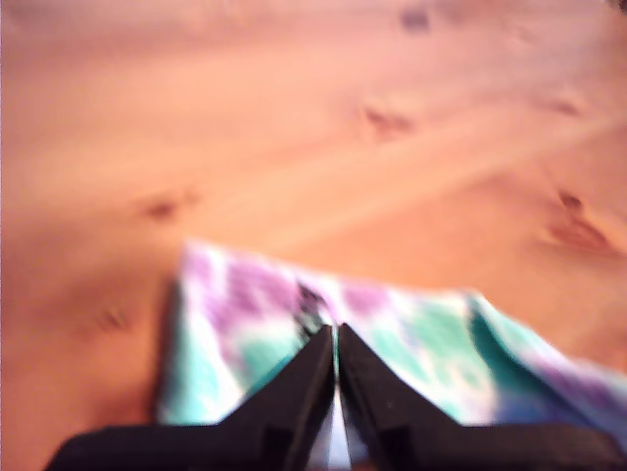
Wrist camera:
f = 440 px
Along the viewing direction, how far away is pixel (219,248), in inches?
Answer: 7.8 inches
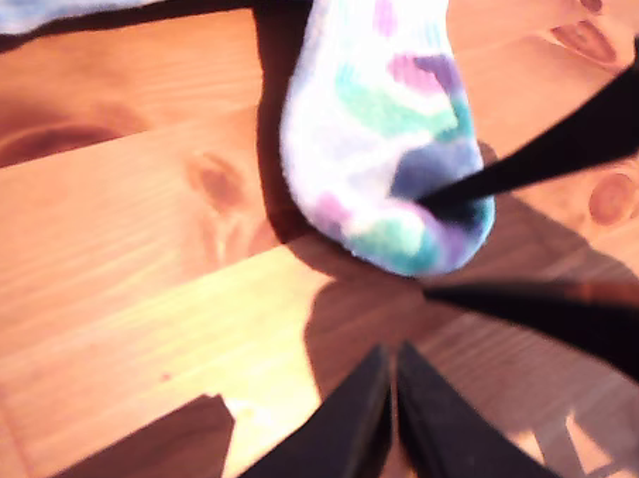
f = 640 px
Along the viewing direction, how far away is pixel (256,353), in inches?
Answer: 7.4 inches
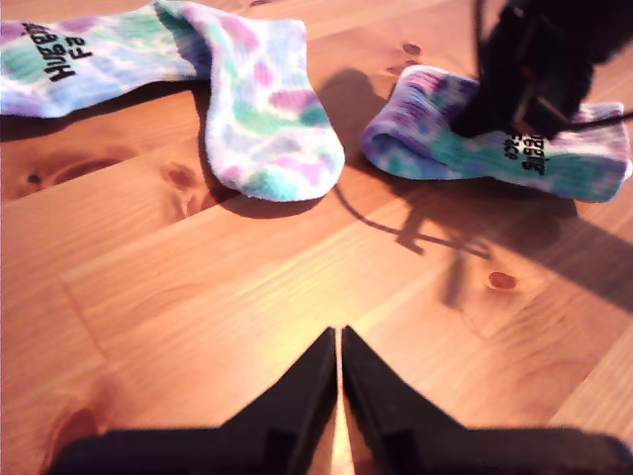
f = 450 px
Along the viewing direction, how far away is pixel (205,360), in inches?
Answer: 7.9 inches
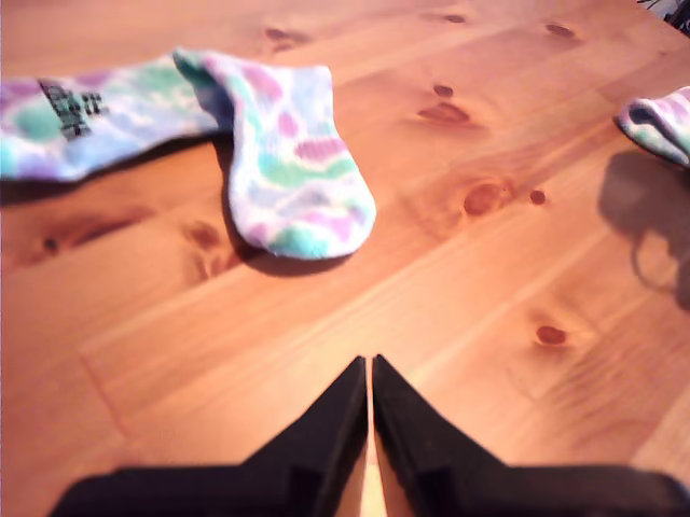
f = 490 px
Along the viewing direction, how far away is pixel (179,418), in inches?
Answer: 7.9 inches
